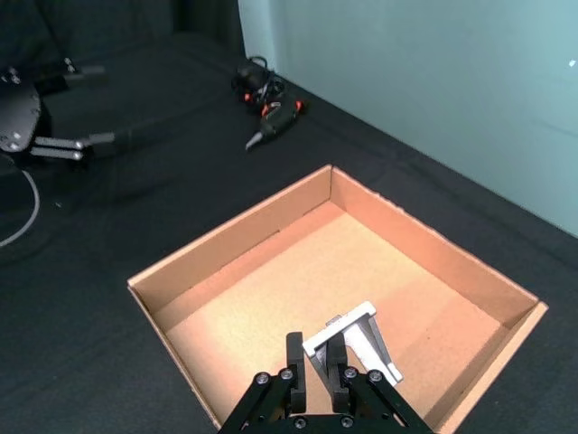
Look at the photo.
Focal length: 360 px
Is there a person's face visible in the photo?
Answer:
No, there is not.
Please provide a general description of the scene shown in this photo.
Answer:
A black gripper reaches into a shallow, open cardboard box, where a silver-grey angular object lies near its fingers. The box rests on a dark cloth surface beside a pale blue-green wall. A dark tool with a cord and orange-red accents lies behind the box, and part of some dark mechanical equipment is visible on the left.
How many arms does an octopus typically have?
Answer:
An octopus typically has eight arms.
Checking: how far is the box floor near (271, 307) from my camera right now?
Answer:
about 27.5 cm
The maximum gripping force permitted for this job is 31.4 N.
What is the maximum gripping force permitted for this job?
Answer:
The maximum permitted gripping force is 31.4 N.
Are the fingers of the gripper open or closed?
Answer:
The gripper's fingers are open, with a gap visible between them.
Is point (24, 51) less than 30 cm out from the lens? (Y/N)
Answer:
N
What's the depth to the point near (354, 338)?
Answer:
about 15.5 cm
